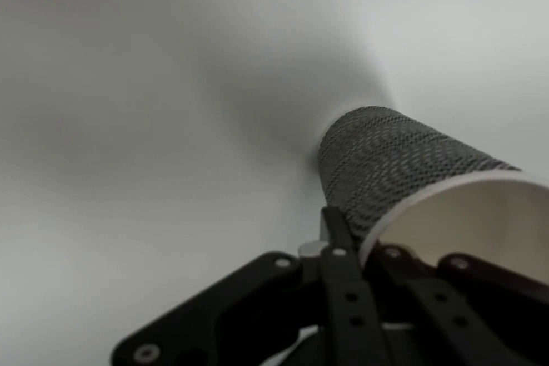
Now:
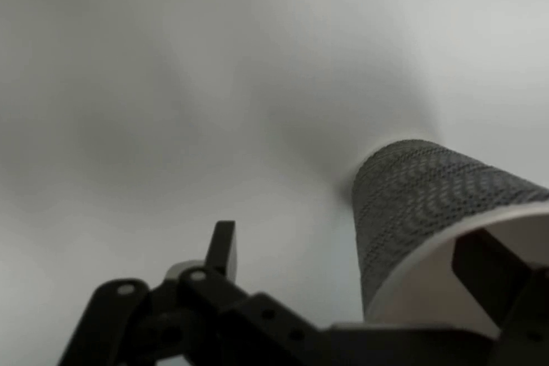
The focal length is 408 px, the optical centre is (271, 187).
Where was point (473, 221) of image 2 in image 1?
moved
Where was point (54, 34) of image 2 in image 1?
out of view
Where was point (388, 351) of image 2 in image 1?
on the gripper
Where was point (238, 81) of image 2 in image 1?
out of view
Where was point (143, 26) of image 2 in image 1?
out of view
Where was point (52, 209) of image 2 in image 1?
out of view
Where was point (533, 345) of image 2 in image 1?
on the gripper
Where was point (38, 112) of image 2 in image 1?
out of view
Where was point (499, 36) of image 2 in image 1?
out of view
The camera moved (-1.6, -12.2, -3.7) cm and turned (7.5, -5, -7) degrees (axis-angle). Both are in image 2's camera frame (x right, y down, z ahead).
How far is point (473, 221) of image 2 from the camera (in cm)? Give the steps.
Match in image 1: it moved, so can't triangulate
Estimated depth ≈ 11.7 cm
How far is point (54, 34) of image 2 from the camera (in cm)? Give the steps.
Match in image 1: out of view, so can't triangulate
Estimated depth ≈ 22.0 cm
